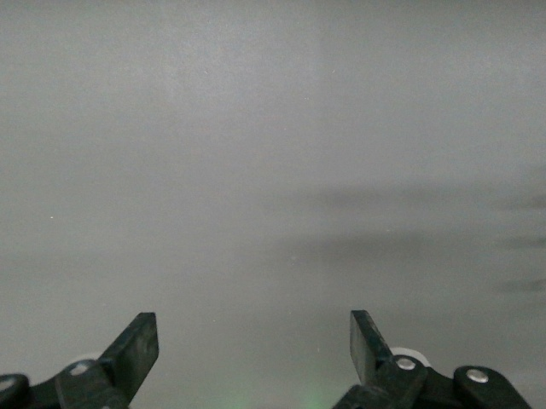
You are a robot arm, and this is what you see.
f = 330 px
Measure the straight-line distance from the surface at <126, 150> to the surface at <14, 300>. (in mm) Answer in JSON.
Answer:
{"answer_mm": 346}
Measure the straight-line distance from the surface at <426, 359> to the surface at <225, 67>. (in mm) Answer in JSON.
Answer:
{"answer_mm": 591}
Measure the straight-line distance from the surface at <246, 285> to the surface at <481, 258>. (in mm) Answer in JSON.
Answer:
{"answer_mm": 387}
